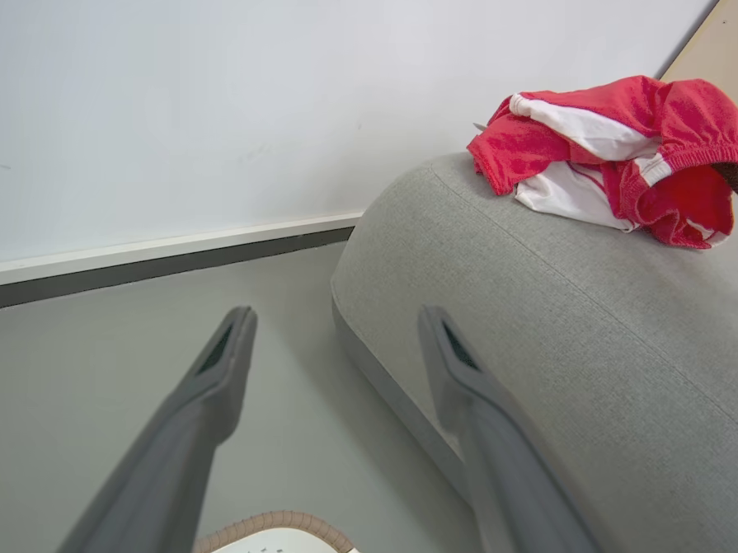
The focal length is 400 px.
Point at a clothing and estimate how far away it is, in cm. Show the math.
Pixel: (636, 130)
Opposite edges: (496, 113), (712, 169)
Size in pixels = √((712 - 496)² + (169 - 113)²) = 223 px
Actual size ≈ 21.4 cm
Depth = focal length · actual size / size in pixels = 400 · 21.4 / 223 = 38.4 cm
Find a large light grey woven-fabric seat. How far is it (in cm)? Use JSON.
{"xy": [669, 353], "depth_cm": 32.1}
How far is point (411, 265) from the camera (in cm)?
45.0
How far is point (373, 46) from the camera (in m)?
0.581
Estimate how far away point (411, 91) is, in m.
0.696
